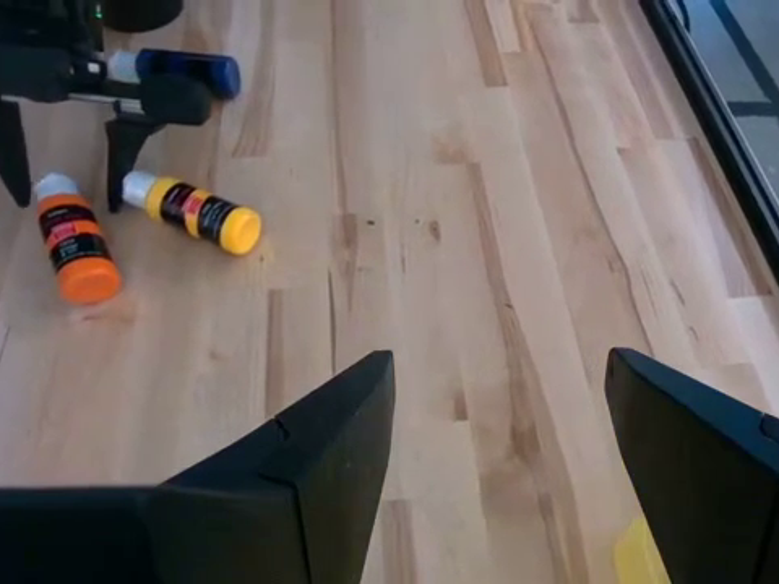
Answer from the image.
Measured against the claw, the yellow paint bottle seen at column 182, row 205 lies left.
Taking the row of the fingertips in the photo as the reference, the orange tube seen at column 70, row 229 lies above it.
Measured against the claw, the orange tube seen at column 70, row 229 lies left.
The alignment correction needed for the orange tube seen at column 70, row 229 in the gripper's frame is 27.7 centimeters to the left and 3.2 centimeters down.
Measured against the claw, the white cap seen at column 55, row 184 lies left.
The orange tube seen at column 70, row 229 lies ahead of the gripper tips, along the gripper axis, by 25.0 centimeters.
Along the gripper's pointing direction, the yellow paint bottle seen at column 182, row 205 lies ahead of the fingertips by 27.5 centimeters.
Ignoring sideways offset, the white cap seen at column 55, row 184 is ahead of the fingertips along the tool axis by 28.1 centimeters.
